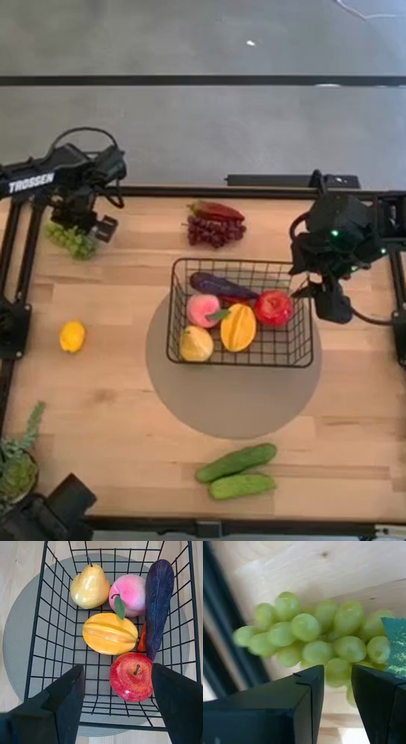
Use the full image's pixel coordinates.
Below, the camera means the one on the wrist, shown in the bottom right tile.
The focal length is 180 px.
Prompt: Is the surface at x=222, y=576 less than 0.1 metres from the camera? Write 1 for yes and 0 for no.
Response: 0

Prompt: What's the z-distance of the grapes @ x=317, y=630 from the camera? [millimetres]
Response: 120 millimetres

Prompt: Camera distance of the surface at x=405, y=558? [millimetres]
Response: 116 millimetres

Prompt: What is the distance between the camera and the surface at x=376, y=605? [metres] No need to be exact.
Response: 0.13 metres

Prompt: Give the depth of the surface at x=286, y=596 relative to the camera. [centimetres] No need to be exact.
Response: 13 centimetres

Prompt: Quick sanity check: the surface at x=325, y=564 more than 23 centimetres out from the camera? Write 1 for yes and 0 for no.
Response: 0

